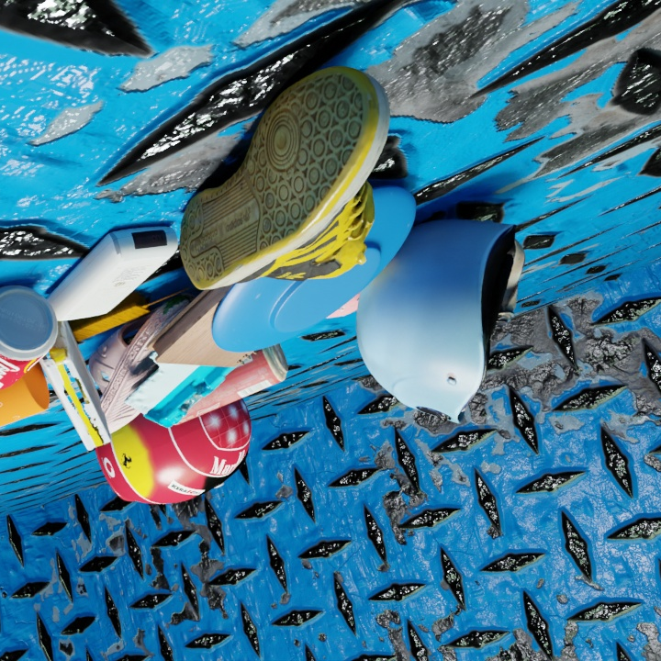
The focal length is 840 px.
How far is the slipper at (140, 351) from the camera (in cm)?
92.2
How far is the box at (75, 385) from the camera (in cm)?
81.9
